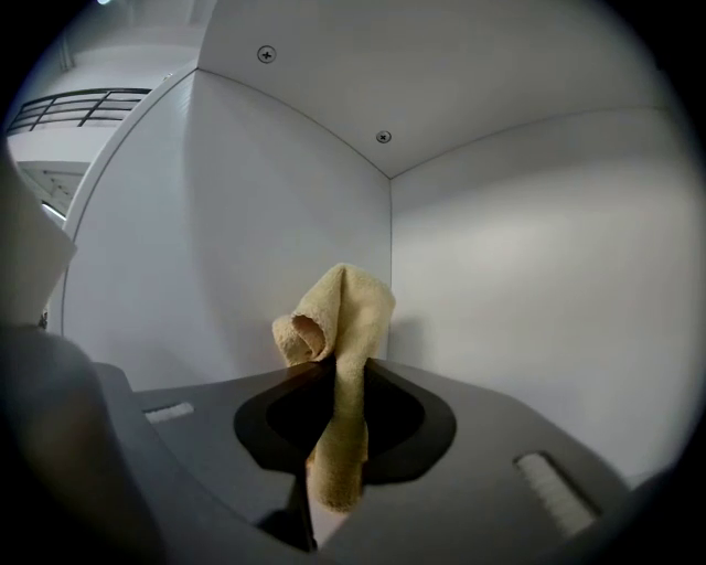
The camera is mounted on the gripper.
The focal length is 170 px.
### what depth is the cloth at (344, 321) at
0.103 m

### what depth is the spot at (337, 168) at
0.135 m

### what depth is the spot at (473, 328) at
0.109 m

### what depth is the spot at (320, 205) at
0.120 m

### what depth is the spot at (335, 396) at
0.091 m

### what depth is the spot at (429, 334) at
0.135 m

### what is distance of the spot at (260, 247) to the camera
0.090 m

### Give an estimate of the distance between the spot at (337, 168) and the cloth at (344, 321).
0.132 m

